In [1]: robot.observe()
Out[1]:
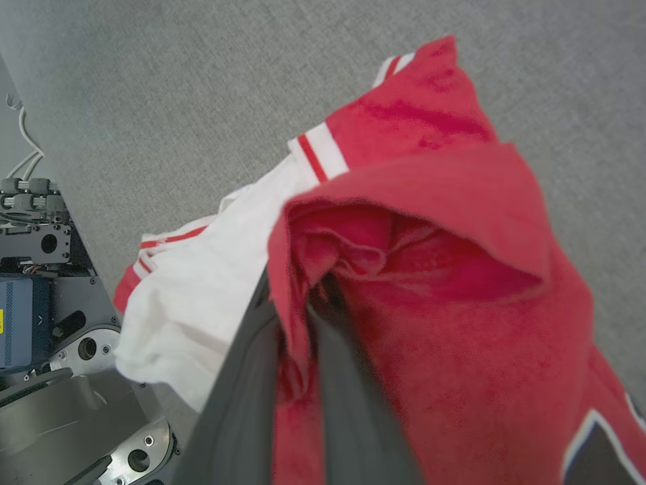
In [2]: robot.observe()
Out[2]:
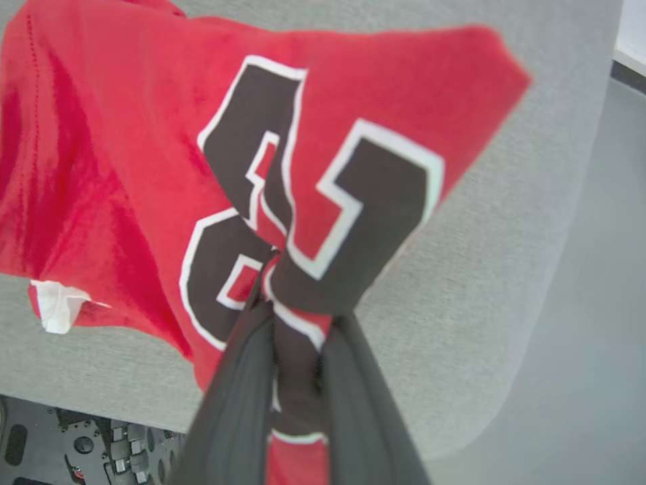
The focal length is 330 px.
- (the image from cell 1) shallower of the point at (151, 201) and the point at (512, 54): point at (512, 54)
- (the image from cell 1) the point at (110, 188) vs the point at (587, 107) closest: point at (587, 107)
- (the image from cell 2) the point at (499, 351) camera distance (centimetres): 24.3
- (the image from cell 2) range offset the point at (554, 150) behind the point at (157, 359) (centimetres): 3.5
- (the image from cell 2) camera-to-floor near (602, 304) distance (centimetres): 67.2
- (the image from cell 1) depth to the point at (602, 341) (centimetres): 12.9
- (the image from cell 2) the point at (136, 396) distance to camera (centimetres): 19.3
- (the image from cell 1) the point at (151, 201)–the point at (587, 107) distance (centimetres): 20.4
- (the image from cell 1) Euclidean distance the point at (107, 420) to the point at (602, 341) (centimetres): 39.9
